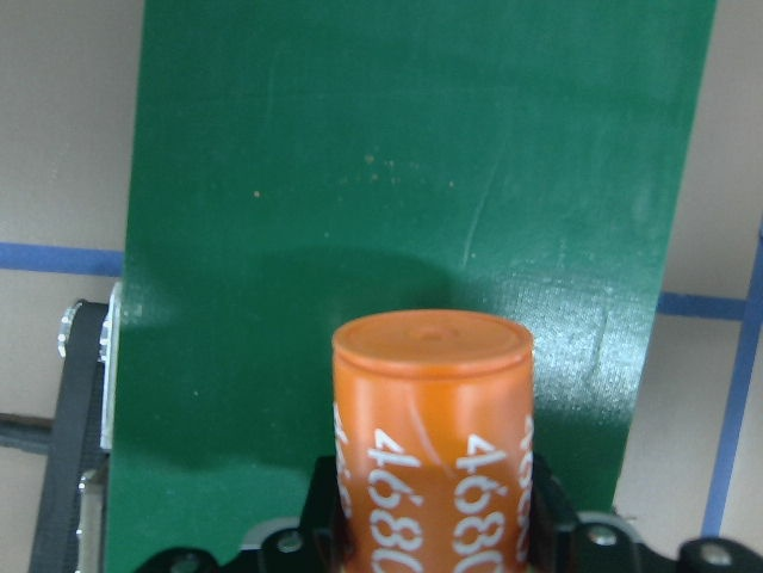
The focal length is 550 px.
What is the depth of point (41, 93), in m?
0.203
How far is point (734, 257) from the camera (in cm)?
24.4
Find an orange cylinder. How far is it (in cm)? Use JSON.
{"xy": [433, 384], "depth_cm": 11.2}
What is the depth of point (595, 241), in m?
0.156
